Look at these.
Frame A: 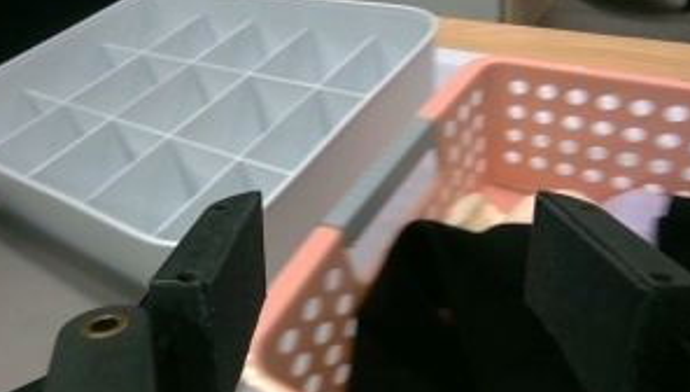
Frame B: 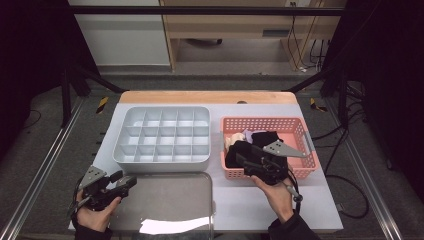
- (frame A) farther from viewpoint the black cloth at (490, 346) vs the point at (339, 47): the point at (339, 47)
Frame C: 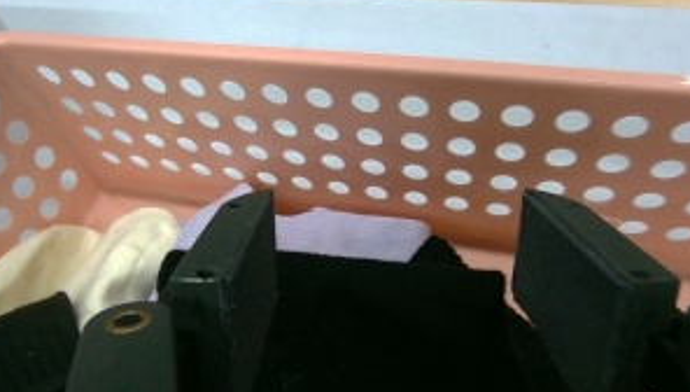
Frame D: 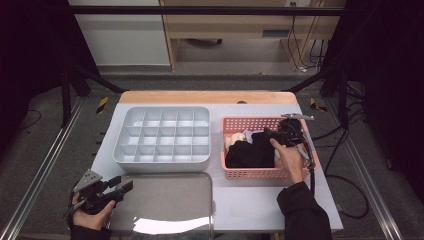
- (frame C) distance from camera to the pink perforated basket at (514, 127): 14.7 cm
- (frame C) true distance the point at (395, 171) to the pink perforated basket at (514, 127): 4.5 cm
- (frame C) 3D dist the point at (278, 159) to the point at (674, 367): 14.6 cm
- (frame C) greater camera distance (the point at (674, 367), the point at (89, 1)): the point at (89, 1)
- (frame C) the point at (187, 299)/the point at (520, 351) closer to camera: the point at (187, 299)
